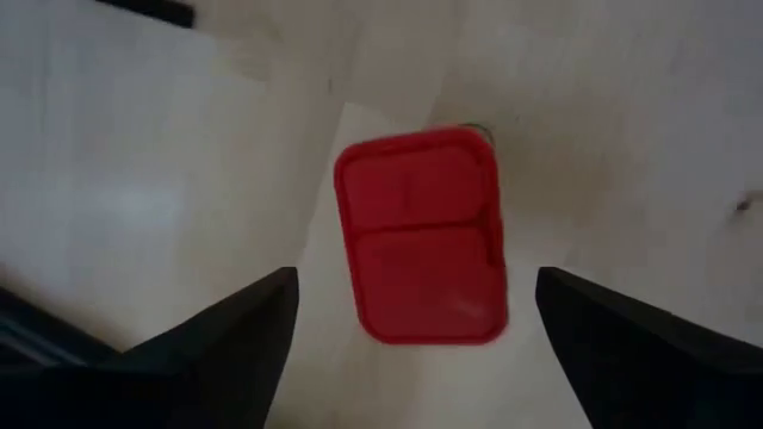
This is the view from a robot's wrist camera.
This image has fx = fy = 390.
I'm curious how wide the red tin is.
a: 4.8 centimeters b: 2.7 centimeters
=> a
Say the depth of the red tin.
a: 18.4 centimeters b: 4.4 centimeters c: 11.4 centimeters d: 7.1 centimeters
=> c
